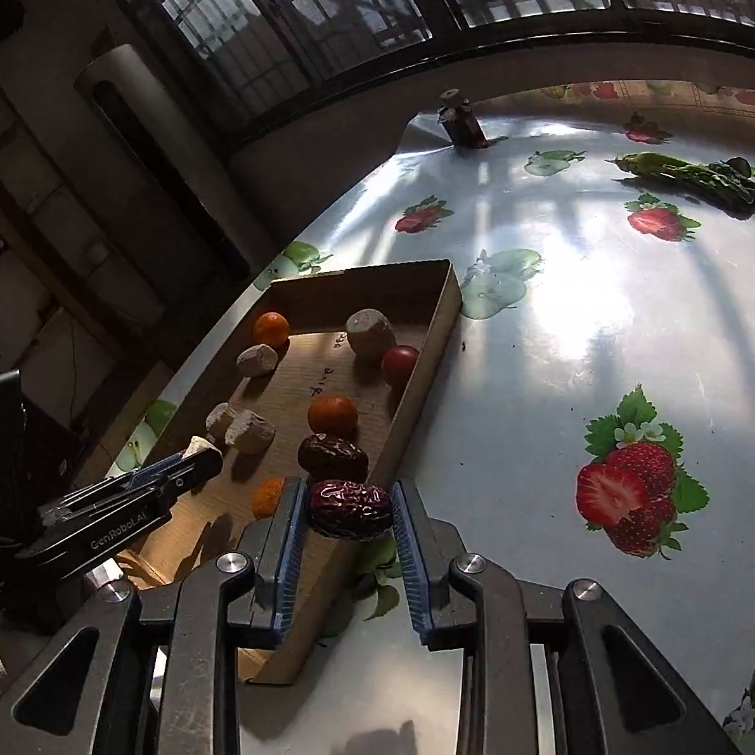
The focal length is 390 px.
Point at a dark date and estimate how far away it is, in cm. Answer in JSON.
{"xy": [328, 457], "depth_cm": 22.0}
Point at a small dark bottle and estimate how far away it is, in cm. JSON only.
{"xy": [458, 119], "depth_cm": 47.7}
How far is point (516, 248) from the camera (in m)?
0.30
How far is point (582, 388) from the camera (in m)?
0.19
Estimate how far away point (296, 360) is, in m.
0.34
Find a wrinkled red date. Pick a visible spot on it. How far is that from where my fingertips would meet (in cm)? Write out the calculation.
Where the fingertips would meet: at (348, 494), depth ≈ 12.9 cm
Wrinkled red date: at (356, 511), depth ≈ 11.0 cm
Ahead = object depth − fingertip depth = 11.0 − 12.9 = -1.9 cm
Right of the fingertips ≈ 0.2 cm
Down from the fingertips ≈ 0.0 cm
Straight-line distance = √(ahead² + right² + down²) = √((-1.9)² + 0.2² + 0.0²) = 1.9 cm
